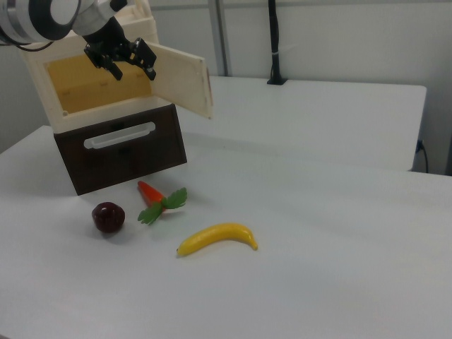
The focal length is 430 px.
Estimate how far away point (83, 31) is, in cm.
80.9
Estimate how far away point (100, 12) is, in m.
0.79
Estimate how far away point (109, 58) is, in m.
0.91
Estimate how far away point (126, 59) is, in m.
0.90
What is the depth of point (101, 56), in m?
0.96
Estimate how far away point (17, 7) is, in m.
0.68
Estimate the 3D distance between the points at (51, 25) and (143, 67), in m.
0.25
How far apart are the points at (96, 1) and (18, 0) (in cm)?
14.6
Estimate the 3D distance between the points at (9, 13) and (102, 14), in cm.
16.6
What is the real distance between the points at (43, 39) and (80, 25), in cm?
10.8
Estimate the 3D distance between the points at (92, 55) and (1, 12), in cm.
24.6
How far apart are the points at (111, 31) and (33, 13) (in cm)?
18.4
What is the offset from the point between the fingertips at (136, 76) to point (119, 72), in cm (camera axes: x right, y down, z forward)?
-4.3, -1.2, 1.0
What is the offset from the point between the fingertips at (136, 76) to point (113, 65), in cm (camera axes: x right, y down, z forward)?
-5.1, -2.3, -0.9
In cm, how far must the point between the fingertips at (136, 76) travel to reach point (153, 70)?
5.9
